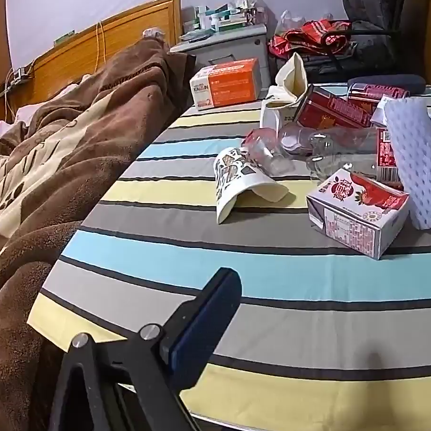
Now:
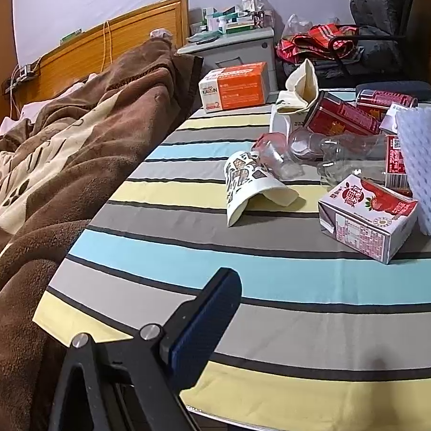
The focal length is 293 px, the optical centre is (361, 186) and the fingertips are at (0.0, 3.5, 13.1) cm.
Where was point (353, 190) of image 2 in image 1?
[343, 184]
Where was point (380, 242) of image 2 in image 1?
[371, 236]
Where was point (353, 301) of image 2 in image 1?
[344, 298]
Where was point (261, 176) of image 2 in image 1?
[250, 172]
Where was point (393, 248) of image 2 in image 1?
[384, 243]
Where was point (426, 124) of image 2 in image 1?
[416, 116]
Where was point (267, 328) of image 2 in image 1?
[256, 327]
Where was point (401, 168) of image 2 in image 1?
[391, 161]
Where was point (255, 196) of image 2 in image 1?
[244, 192]
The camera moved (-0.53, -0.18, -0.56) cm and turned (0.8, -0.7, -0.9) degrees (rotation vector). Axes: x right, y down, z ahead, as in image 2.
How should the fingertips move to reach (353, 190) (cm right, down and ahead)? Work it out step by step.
Same point in image 1: (343, 184)
Lens distortion: small
Without the rotation = (343, 184) rotated by (-0.8, 0.7, 0.9) degrees = (347, 188)
Shift in x = 347 - 353 = -6 px, too small to triangulate
Depth ~ 24.8 cm
Right of the camera = (x - centre x) * depth / focal length = (353 - 361) * 24.8 / 293 = -0.7 cm
Down from the camera = (y - centre y) * depth / focal length = (190 - 186) * 24.8 / 293 = 0.3 cm
Offset = (right, down, depth) - fingertips = (-0.7, 0.3, 24.8) - (0.0, 3.5, 13.1) = (-0.7, -3.2, 11.7) cm
If I closed now, would that point be between the fingertips? no
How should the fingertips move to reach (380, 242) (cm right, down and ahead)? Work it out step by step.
Same point in image 1: (371, 236)
Lens distortion: small
Without the rotation = (371, 236) rotated by (-0.8, 0.7, 0.9) degrees = (374, 240)
Shift in x = 374 - 380 = -6 px, too small to triangulate
Depth ~ 21.5 cm
Right of the camera = (x - centre x) * depth / focal length = (380 - 361) * 21.5 / 293 = 1.4 cm
Down from the camera = (y - centre y) * depth / focal length = (242 - 186) * 21.5 / 293 = 4.1 cm
Offset = (right, down, depth) - fingertips = (1.4, 4.1, 21.5) - (0.0, 3.5, 13.1) = (1.4, 0.6, 8.4) cm
If I closed now, would that point be between the fingertips? no
